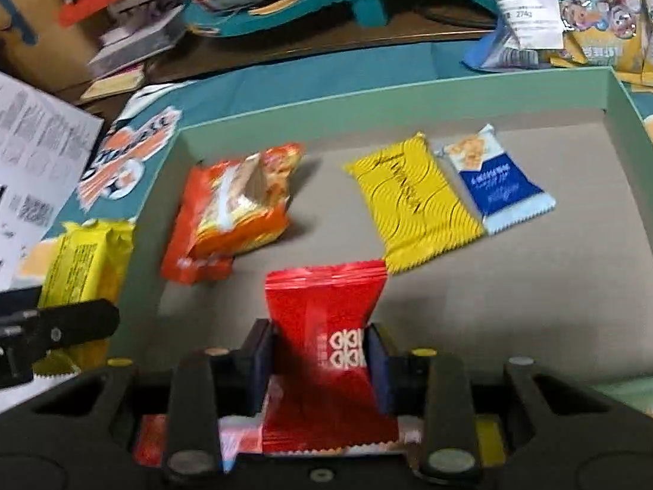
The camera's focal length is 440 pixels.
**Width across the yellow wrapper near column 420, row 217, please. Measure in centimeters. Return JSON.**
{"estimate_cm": 5.7}

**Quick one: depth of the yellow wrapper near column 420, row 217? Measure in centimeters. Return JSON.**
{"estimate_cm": 28.4}

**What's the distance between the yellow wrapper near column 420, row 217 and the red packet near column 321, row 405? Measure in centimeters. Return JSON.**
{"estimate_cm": 17.9}

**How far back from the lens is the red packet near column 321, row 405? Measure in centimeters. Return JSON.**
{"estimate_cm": 12.9}

